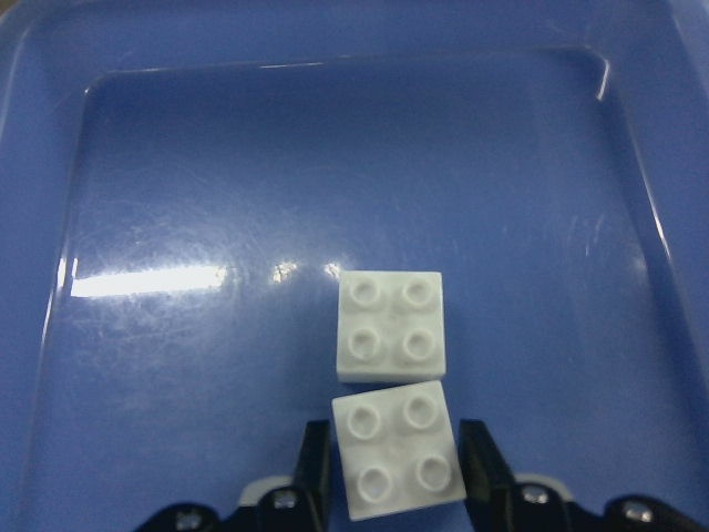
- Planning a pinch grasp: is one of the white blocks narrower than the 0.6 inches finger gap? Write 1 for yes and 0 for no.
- 0
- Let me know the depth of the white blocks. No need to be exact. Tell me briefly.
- 6 inches, roughly.
